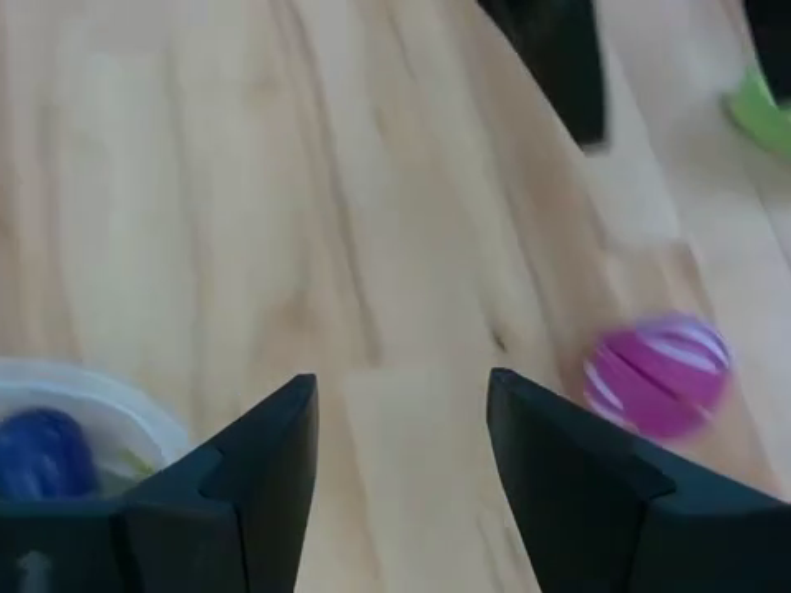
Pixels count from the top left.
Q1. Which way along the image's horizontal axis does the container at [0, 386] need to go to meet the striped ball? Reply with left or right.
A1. right

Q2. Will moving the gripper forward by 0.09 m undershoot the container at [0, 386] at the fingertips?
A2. no

